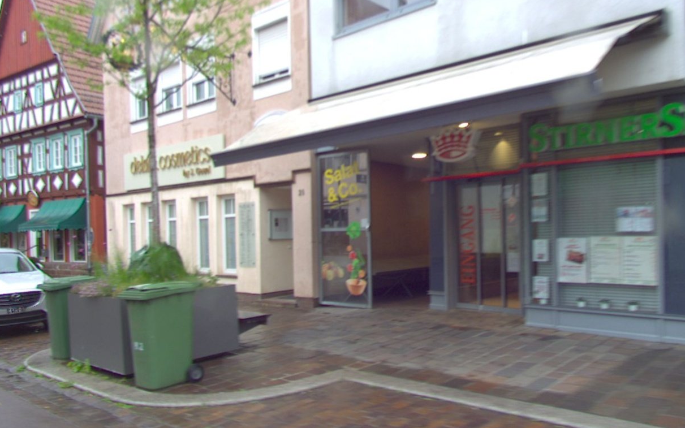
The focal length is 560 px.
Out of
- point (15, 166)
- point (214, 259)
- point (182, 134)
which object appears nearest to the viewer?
point (214, 259)

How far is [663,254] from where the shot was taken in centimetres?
654

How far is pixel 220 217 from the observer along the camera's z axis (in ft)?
45.0

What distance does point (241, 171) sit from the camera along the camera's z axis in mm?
12916

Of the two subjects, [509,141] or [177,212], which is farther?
[177,212]

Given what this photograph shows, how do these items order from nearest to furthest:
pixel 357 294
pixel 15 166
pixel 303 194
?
pixel 303 194
pixel 357 294
pixel 15 166

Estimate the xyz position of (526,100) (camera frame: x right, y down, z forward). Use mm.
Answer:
(1692, -1007, 5105)

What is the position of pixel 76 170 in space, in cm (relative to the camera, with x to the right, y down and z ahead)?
(-968, -152, 2173)

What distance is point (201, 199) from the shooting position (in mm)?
14412

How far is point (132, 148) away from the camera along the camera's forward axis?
657 inches

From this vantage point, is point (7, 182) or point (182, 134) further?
point (7, 182)

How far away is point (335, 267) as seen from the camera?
11.1m

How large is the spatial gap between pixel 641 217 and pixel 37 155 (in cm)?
2372

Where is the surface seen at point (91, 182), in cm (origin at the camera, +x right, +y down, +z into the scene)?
(-895, -108, 2120)

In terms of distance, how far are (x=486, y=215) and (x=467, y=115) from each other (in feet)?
13.5

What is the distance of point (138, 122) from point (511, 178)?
11236mm

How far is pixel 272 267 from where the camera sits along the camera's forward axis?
12.7 m

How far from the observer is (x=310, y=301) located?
37.1ft

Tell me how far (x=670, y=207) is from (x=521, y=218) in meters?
2.66

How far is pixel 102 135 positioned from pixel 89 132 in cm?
62

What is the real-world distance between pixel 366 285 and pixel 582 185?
453 centimetres

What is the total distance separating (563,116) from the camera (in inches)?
298

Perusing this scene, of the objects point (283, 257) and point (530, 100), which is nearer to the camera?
point (530, 100)
